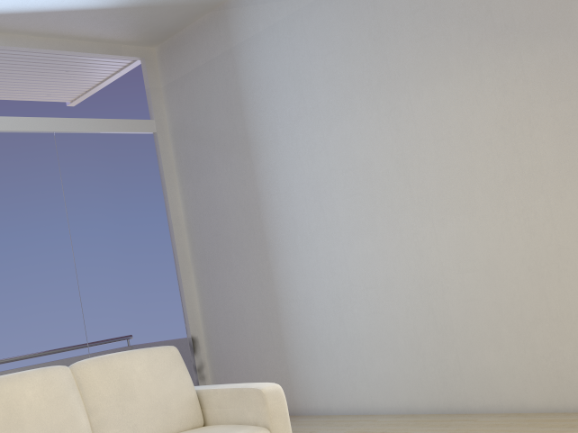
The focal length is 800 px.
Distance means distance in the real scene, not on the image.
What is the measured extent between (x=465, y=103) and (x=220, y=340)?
3404mm

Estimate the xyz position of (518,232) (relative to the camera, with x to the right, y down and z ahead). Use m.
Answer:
(1.43, 0.10, 4.93)

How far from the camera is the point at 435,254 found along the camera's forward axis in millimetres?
5429

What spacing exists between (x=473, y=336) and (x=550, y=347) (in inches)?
22.7

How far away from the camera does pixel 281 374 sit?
6750 mm

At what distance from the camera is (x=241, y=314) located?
7.11m

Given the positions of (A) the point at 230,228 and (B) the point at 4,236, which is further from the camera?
(A) the point at 230,228

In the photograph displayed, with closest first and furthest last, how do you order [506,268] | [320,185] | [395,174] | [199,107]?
[506,268] < [395,174] < [320,185] < [199,107]

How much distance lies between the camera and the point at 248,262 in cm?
699

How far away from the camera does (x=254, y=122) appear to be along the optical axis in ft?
22.3

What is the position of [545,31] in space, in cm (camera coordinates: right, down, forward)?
(152, -110, 471)

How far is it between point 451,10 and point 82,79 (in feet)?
14.2

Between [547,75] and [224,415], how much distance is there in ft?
8.92

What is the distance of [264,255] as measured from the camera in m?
6.81

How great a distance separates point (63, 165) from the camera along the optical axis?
277 inches

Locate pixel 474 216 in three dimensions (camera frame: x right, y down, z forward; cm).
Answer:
(121, 0, 516)

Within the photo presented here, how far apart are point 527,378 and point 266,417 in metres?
1.85

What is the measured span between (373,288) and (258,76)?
81.7 inches

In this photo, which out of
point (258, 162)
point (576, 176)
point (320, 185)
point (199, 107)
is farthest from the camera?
point (199, 107)

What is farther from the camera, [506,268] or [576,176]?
[506,268]

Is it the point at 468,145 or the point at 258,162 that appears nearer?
the point at 468,145

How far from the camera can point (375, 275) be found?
586 centimetres

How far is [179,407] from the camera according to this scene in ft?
14.2
